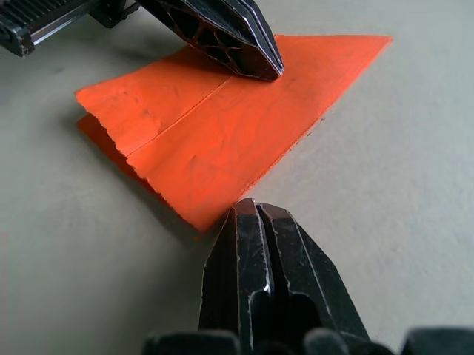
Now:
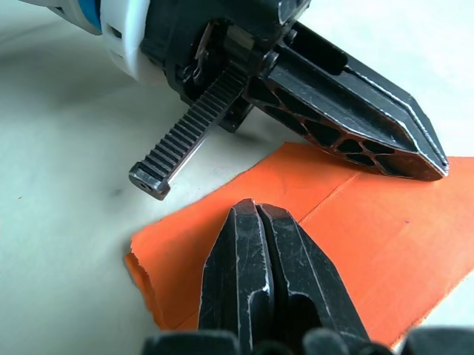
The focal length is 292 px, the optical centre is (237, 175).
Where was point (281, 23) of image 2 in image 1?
out of view
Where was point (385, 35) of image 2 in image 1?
out of view
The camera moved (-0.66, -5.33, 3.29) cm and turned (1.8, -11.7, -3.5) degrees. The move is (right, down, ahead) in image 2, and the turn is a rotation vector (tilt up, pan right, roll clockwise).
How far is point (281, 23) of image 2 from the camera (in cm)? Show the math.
Match in image 1: out of view, so can't triangulate
Depth ≈ 7.6 cm
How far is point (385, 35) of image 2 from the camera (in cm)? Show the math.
Match in image 1: out of view, so can't triangulate
Depth ≈ 14.8 cm
